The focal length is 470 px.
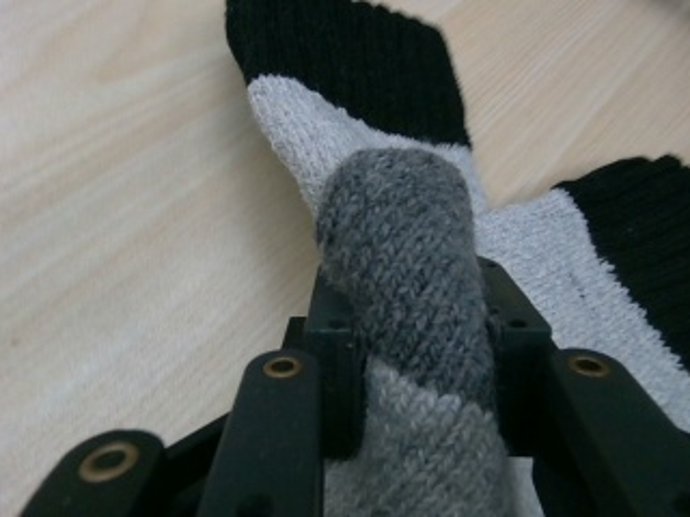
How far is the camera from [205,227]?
0.145 metres

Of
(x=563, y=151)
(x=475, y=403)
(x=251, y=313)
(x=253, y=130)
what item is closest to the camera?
(x=475, y=403)

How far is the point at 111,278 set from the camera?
133 mm

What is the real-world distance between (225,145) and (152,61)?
0.043 meters

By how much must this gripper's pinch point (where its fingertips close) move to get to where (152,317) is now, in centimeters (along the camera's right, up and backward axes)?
(-6.8, -0.9, -1.7)

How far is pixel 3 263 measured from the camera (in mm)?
130

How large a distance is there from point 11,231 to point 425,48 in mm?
159

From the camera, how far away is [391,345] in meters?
0.078

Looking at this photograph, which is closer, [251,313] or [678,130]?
[251,313]

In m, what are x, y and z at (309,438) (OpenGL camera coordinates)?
(-0.004, -0.022, -0.057)

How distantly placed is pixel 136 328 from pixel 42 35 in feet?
0.367

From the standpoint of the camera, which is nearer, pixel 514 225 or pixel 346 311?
pixel 346 311

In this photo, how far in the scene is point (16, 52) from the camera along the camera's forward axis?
15.8 cm

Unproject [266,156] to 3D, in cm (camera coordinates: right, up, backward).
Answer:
(-2.7, 3.5, -16.1)

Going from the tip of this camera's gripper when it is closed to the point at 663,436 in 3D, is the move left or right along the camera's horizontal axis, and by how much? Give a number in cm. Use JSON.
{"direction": "right", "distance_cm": 2.3}

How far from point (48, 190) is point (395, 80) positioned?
123 millimetres

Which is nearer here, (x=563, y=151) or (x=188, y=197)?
(x=188, y=197)

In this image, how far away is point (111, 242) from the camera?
13.7cm

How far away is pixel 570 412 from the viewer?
0.061 meters

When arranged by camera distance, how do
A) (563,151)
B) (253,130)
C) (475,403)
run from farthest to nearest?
(563,151), (253,130), (475,403)

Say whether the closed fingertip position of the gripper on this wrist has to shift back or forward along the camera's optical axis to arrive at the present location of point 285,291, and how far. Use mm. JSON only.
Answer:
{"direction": "forward", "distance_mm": 28}

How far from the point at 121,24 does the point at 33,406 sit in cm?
13.3

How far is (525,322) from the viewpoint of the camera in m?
0.079

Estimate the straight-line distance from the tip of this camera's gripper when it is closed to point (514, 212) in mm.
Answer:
79

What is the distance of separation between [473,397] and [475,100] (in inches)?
5.98

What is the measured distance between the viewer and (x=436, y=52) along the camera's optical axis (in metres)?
0.192

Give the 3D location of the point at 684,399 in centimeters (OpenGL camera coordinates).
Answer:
(11.8, -4.9, -15.5)
